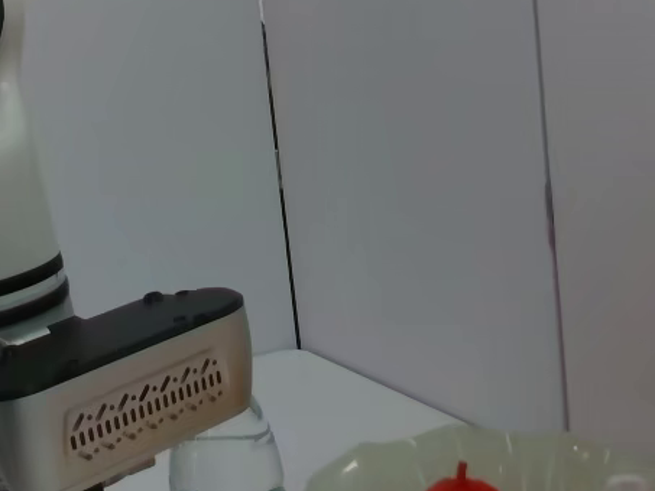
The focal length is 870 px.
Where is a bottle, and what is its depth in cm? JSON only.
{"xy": [227, 485], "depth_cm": 44.0}
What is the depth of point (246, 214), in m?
0.978
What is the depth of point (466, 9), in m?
0.674
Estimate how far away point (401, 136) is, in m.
0.772
